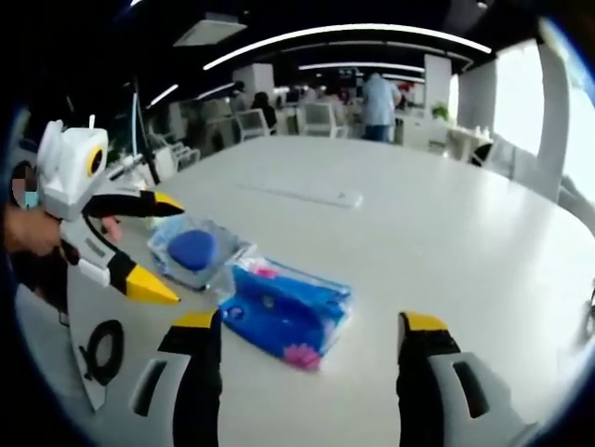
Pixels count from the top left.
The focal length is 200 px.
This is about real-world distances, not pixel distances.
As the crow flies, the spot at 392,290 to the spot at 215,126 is 484.5 cm.
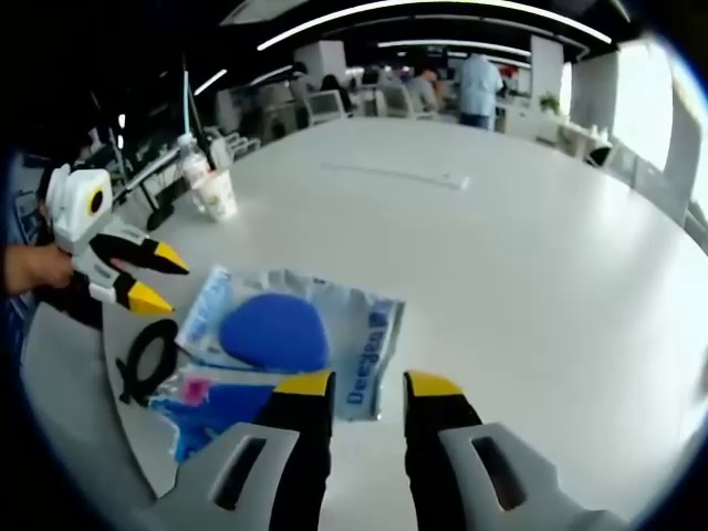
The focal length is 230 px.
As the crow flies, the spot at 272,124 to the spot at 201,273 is 443.0 cm.
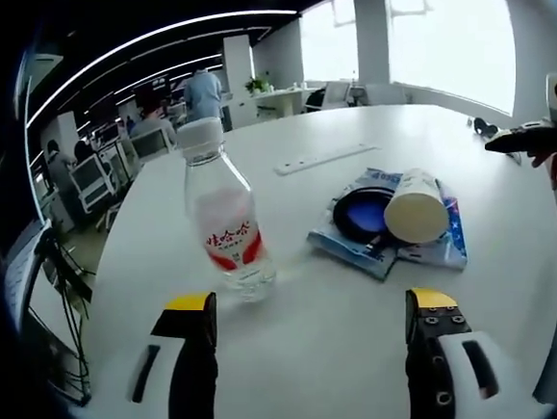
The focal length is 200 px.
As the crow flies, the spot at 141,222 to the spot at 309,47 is 442.0 cm.
